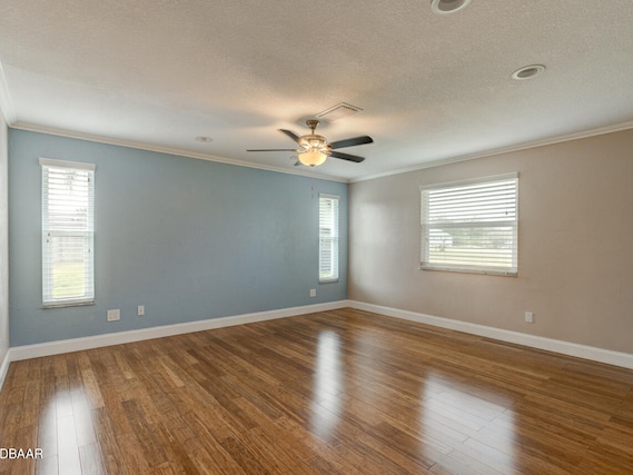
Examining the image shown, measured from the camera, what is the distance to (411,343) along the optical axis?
170 inches

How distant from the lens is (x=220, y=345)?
4.14m

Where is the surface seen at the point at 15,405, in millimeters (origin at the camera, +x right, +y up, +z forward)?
(-2444, -1361, 2569)

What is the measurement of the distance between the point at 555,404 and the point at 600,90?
266cm

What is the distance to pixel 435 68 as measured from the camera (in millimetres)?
2425

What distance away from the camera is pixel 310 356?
3786 mm

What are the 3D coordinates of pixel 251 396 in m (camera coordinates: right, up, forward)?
(-0.56, -1.38, 2.79)

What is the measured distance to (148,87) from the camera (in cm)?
273

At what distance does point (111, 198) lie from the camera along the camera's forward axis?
4.10 metres

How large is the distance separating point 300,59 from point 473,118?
6.81ft

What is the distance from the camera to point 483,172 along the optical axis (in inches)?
186

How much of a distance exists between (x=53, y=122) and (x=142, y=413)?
3.25 metres

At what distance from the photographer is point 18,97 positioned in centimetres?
292

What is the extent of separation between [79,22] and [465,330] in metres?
5.38

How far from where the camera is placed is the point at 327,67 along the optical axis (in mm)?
2403

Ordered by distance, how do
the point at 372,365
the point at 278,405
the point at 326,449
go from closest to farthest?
the point at 326,449 → the point at 278,405 → the point at 372,365

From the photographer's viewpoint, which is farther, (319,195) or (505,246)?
(319,195)

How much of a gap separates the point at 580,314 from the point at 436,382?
2134 mm

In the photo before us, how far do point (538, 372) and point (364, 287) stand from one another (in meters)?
3.34

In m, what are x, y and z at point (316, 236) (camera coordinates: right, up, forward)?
(-0.01, 0.02, 6.26)

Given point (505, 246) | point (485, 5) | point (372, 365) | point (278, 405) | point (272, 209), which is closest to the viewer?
point (485, 5)

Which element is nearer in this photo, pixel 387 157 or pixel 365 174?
pixel 387 157

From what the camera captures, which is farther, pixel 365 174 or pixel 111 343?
pixel 365 174
